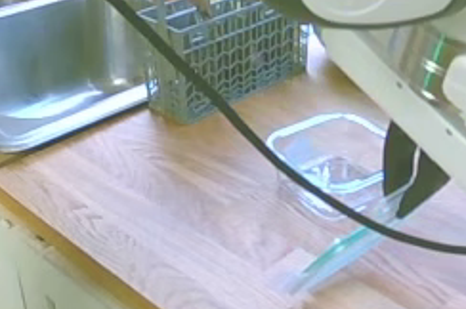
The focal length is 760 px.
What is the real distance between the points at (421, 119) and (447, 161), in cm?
3.1
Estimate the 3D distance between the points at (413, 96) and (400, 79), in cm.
1.4
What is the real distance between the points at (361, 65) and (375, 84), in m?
0.016
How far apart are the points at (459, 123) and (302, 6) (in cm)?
16.0
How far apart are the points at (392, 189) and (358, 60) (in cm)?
10.9
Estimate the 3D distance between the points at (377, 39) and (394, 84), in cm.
3.1
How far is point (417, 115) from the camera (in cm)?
47.6
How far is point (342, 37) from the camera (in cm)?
50.7
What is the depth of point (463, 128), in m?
0.448
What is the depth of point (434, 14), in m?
0.339
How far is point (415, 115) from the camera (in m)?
0.478
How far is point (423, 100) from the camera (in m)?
0.464
